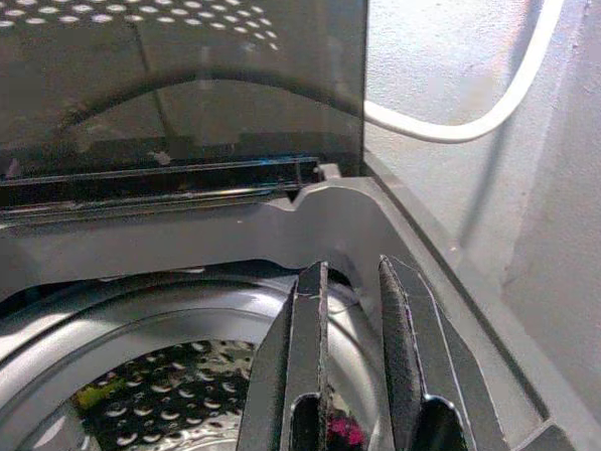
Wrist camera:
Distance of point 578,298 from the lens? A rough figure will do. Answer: It's 24 inches away.
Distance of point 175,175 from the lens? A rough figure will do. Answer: It's 15 inches away.
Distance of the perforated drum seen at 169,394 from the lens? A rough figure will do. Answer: It's 22 inches away.
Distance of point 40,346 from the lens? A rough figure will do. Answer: It's 16 inches away.
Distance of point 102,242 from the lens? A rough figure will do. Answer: It's 15 inches away.
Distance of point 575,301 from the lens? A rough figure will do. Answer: It's 25 inches away.
